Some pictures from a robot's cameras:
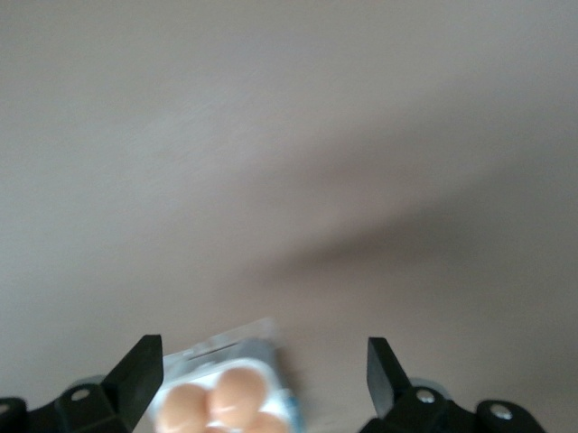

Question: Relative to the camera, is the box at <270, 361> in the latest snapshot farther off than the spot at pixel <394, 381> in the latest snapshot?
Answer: yes

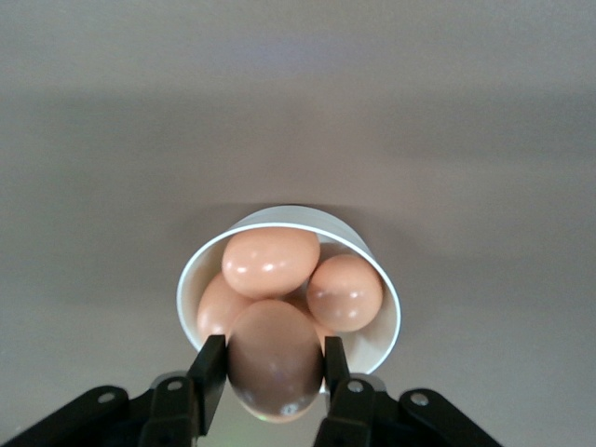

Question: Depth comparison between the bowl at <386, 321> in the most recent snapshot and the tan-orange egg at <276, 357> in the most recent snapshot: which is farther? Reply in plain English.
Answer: Of the bowl at <386, 321> in the most recent snapshot and the tan-orange egg at <276, 357> in the most recent snapshot, the more distant from the viewpoint is the bowl.

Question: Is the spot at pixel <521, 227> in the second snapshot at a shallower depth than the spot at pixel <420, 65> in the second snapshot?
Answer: no

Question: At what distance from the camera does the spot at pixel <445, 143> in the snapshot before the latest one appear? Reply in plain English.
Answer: The spot at pixel <445, 143> in the snapshot before the latest one is at a depth of 251 mm.

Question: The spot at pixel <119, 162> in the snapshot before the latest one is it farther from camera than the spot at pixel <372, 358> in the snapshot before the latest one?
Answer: yes

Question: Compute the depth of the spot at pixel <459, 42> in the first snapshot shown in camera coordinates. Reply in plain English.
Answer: The depth of the spot at pixel <459, 42> in the first snapshot shown is 237 mm.

